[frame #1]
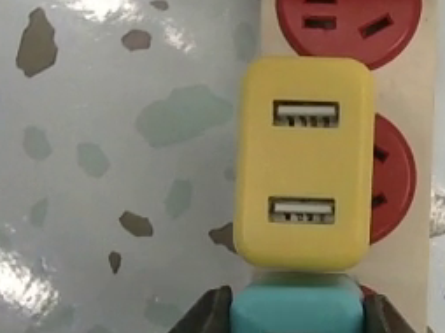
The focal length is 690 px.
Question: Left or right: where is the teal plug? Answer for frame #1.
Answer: Right

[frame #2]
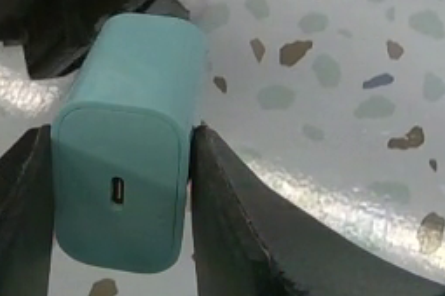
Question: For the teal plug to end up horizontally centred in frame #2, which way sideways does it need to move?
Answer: Right

